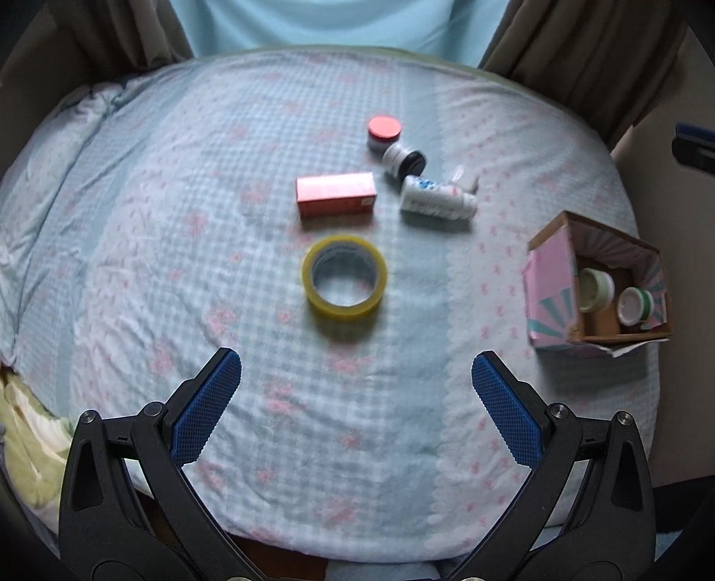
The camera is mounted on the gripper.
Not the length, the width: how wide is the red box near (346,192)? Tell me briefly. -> Somewhere near 5.4 centimeters.
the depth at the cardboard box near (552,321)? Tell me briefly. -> It's roughly 28.7 centimeters from the lens.
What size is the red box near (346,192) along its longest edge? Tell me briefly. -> around 10.2 centimeters
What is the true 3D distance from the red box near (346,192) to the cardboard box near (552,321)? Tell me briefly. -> That's roughly 31.8 centimeters.
